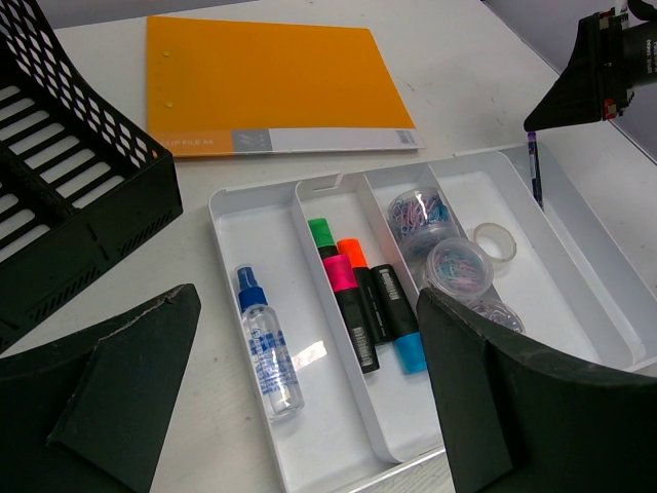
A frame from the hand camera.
In this photo, of the spray bottle at 268,344 and the tape roll at 495,241, the more distant one is the tape roll.
In the depth comparison of point 103,369 and point 306,117, the closer one is point 103,369.
Point 511,406 sits 7.6 centimetres from the camera.
Seen from the camera, point 26,50 lies at a depth of 37.2 centimetres.
